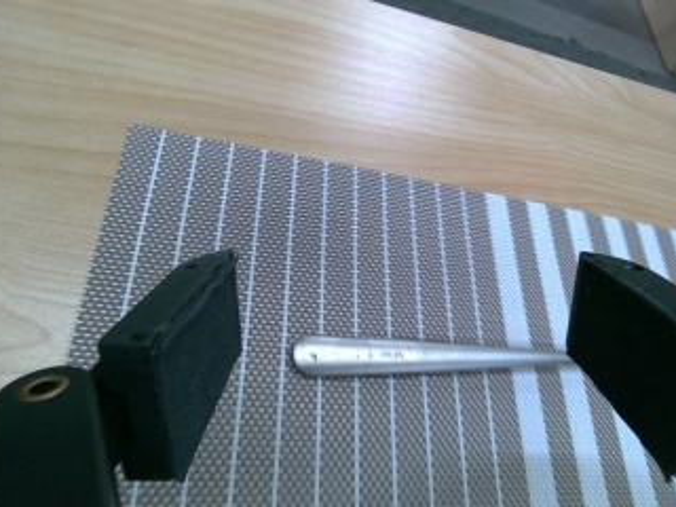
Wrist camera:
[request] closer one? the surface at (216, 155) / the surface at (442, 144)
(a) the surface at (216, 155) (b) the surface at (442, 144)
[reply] a
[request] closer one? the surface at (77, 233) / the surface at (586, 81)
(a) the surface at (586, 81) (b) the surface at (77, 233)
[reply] b
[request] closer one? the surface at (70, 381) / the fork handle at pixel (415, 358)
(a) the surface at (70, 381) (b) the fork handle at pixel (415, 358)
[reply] a
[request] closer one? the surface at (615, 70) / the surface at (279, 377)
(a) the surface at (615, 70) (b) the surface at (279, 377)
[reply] b
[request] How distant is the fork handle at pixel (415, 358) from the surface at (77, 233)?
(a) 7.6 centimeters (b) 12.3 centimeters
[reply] b
